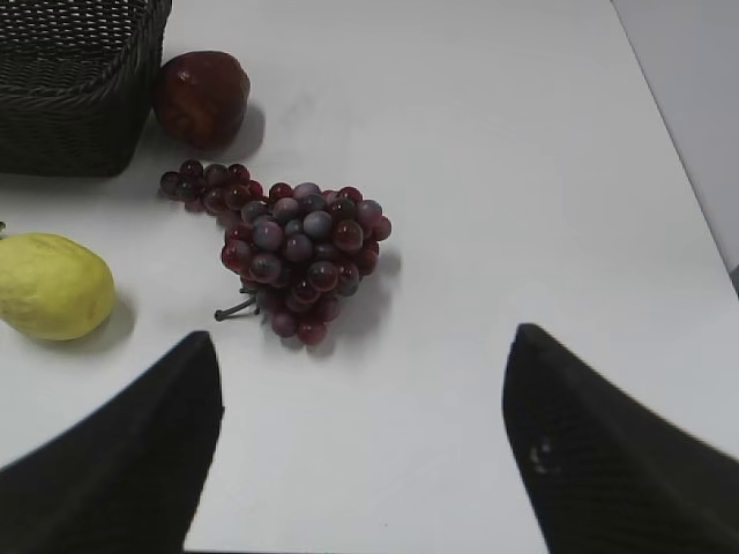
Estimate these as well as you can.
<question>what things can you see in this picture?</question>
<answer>there's a dark woven basket, a dark red round fruit, a bunch of dark red grapes, a yellow fruit and two black gripper fingers on a white surface.</answer>
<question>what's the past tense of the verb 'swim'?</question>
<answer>swam</answer>
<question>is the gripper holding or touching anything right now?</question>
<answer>no, the gripper is open and isn't holding anything.</answer>
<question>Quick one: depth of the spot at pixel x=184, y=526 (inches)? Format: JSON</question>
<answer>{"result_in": 3.9}</answer>
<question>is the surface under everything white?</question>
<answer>yes, the surface is white.</answer>
